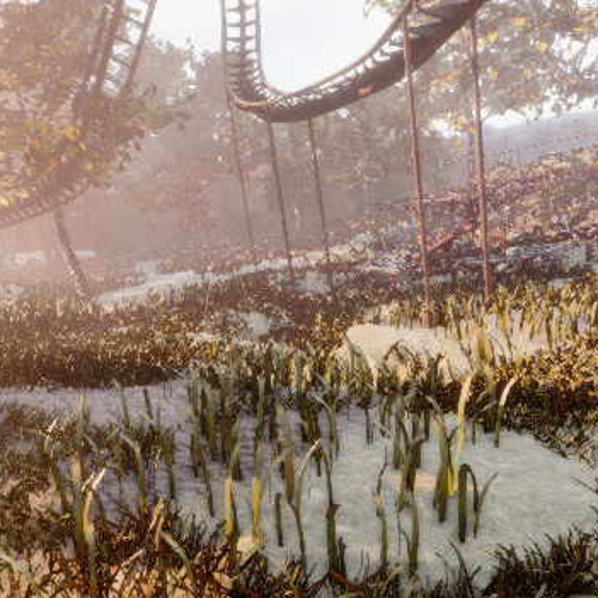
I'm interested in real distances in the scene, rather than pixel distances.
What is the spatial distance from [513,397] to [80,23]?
104 feet

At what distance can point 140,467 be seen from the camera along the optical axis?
226 inches

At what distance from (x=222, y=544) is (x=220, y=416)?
407 cm

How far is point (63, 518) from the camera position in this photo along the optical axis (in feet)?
17.4

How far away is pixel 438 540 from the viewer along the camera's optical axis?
5116 millimetres

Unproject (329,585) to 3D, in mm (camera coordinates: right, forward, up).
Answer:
(243, 4350, -2380)

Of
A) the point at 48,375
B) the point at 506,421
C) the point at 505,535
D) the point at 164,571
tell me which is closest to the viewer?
the point at 164,571

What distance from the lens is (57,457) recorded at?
718 centimetres

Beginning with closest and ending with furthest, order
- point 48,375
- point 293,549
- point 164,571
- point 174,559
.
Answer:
1. point 164,571
2. point 174,559
3. point 293,549
4. point 48,375

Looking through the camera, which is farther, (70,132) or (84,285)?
(84,285)

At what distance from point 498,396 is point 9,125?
1135 inches

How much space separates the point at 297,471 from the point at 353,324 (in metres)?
13.9

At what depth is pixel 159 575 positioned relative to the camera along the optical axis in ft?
13.7

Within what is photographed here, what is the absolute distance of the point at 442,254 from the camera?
3045cm

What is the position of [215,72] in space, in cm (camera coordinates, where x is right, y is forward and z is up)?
(-1267, 8169, 3183)

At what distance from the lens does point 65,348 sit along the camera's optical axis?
16336 mm

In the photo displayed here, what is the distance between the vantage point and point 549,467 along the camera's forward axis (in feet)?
22.3

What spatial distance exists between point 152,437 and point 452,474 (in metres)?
4.18

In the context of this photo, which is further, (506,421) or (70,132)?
(70,132)

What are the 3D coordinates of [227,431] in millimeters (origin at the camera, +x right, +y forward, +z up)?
(-874, 6301, -1598)

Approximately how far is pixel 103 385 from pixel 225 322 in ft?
32.8

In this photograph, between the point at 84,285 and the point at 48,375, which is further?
the point at 84,285

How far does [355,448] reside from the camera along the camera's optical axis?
7511 millimetres
